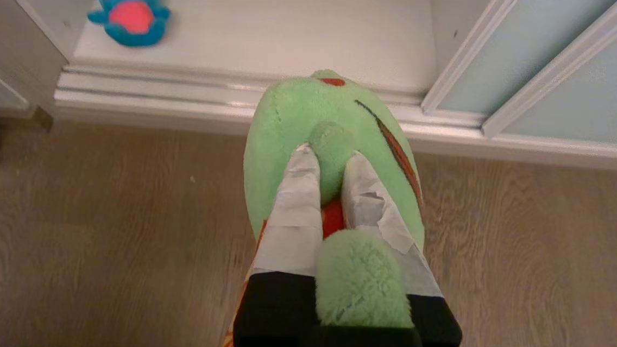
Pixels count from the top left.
Prompt: Depth-wise, which is further back, point (462,72) or point (337,10)?
Response: point (337,10)

Prompt: Give the depth of point (605,133) relative to the camera. Give it in inches. No need to be exact. Say it as you would aloud.
Response: twenty-eight inches

Prompt: How much distance separates the camera from point (471,14) in inches? No need to be exact. Say it as you would aloud.
Response: twenty-five inches

Prompt: depth of point (609,266)
Give it in inches. No need to be exact. Say it as you would aloud.
Response: twenty-nine inches

Prompt: Work out how far point (600,168) is from the camera's viewpoint. Give it in inches. No need to be exact. Say it as you would aloud.
Response: thirty-three inches

Prompt: How far from the camera would you say point (221,9) is in inches? No need to be exact. Say it as you would aloud.
Response: thirty-one inches

Prompt: How far does point (471,14) sit from point (609,266) in inches? No need to be exact. Say it as you would aloud.
Response: twenty-four inches

